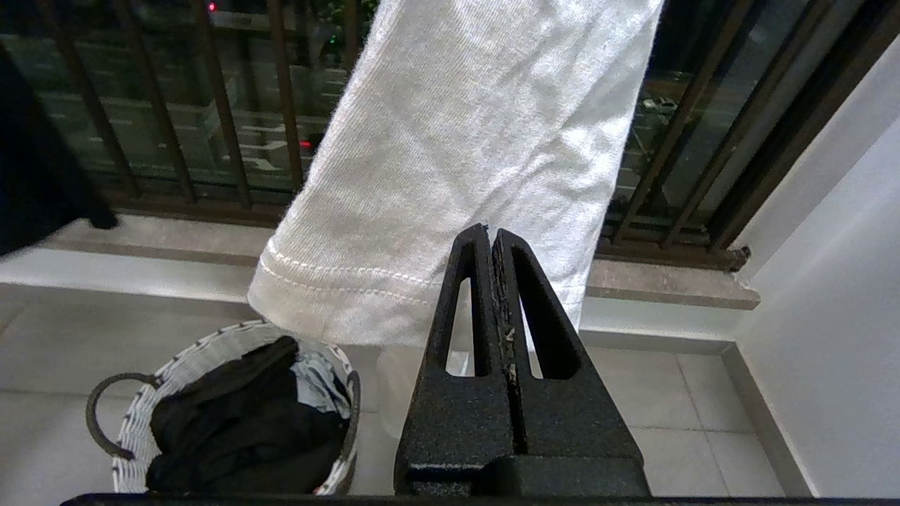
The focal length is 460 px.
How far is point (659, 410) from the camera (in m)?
1.166
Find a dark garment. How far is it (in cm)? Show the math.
Pixel: (245, 441)
Edge pixels: (152, 413), (339, 415)
Size in the image = sqrt((339 - 152)**2 + (415 - 413)**2) = 187 px
Real size ~ 30.0 cm
Distance from the camera = focal length * real size / size in the image = 460 * 30.0 / 187 = 73.8 cm
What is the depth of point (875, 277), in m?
0.873
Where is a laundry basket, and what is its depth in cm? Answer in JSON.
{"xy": [223, 346], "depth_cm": 82.3}
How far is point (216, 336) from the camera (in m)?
0.808
